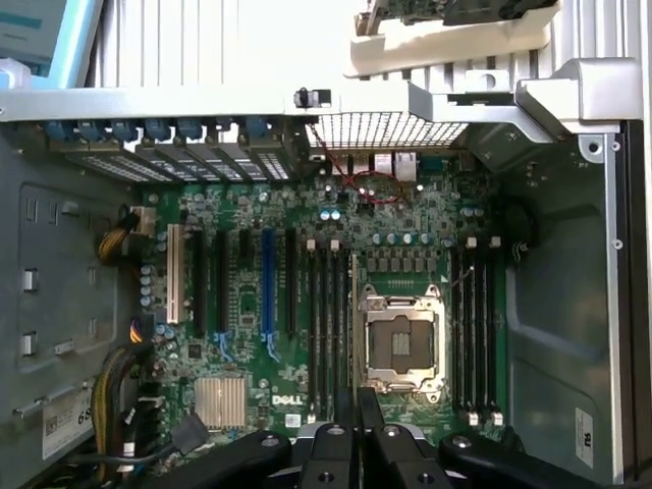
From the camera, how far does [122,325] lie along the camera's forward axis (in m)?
0.340

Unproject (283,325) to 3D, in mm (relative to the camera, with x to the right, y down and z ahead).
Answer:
(-37, 68, 356)

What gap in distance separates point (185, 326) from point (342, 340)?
0.141 meters

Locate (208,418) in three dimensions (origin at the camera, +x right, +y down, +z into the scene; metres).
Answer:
(-0.102, 0.148, 0.349)

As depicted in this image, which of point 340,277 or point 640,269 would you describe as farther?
point 340,277

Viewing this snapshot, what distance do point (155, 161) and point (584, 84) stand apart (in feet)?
0.897

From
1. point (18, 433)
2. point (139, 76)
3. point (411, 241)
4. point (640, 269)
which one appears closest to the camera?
point (640, 269)

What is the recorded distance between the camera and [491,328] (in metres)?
0.347

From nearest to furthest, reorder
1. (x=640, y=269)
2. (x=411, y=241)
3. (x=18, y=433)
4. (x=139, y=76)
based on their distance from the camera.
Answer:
(x=640, y=269), (x=18, y=433), (x=411, y=241), (x=139, y=76)

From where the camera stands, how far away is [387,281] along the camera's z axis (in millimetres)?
354

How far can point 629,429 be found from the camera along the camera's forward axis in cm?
19.8

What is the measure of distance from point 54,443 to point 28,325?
0.086 m

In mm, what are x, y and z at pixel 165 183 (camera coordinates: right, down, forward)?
(-145, -59, 363)

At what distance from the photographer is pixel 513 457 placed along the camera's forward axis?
94mm

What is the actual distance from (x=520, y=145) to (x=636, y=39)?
260 millimetres

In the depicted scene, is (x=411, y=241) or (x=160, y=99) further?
(x=411, y=241)

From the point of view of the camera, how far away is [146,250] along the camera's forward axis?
36.1cm

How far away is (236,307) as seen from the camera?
35.8 cm

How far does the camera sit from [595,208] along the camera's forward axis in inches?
8.51

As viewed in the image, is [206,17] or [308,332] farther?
[206,17]

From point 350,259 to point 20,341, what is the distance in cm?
23.7

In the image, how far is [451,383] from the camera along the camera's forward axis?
349mm

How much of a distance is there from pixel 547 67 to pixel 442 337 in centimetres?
27.3
